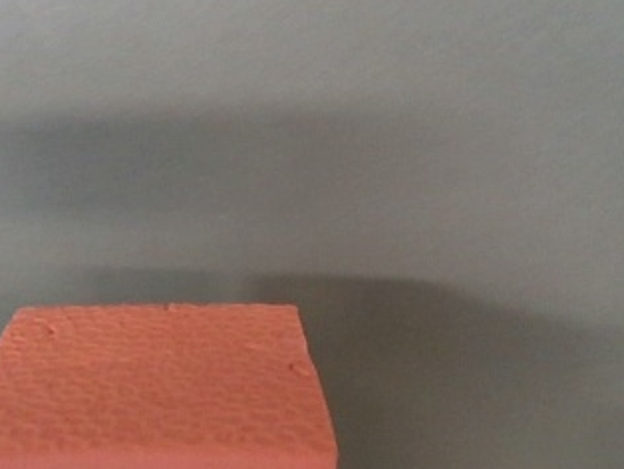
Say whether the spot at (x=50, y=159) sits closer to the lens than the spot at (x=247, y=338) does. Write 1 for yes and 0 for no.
0
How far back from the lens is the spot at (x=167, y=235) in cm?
About 23 cm
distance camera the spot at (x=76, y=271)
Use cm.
About 23 cm
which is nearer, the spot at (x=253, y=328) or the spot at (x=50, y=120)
The spot at (x=253, y=328)
